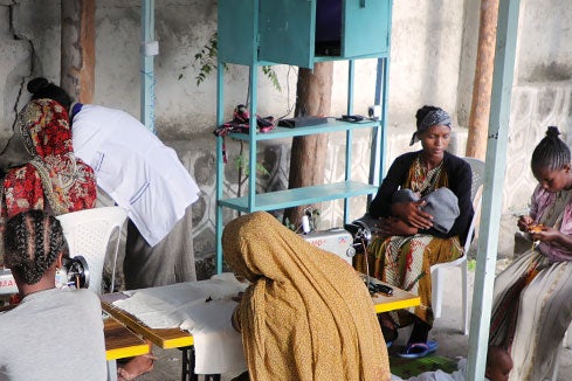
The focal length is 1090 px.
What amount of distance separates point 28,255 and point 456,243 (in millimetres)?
3323

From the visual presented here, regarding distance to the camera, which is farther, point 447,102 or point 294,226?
point 447,102

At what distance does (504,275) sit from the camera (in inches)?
218

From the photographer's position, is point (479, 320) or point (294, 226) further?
point (294, 226)

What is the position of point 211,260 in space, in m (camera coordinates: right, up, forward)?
(-0.54, -0.50, 7.77)

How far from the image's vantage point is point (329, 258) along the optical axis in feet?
12.2

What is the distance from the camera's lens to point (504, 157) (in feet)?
13.4

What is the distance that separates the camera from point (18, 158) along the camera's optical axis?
685cm

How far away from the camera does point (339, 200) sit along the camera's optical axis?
8.38 metres

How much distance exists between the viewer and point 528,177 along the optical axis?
973 cm

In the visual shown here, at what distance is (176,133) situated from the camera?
770cm

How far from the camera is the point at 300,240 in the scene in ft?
11.9

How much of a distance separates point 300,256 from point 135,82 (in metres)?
4.11

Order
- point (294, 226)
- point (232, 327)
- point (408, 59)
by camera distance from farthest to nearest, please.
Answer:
1. point (408, 59)
2. point (294, 226)
3. point (232, 327)

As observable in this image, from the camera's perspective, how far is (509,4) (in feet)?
13.2

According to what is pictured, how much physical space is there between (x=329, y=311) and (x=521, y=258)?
2.26 m

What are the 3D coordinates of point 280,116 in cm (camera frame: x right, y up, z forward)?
(-5, 55, 818)

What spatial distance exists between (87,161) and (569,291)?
2595mm

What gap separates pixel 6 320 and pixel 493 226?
6.42ft

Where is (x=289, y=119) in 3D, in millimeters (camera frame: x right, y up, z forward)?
(22, 474, 7450)

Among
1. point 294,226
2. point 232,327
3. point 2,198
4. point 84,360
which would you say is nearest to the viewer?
point 84,360

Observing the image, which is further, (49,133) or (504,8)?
(49,133)

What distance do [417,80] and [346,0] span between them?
209 cm
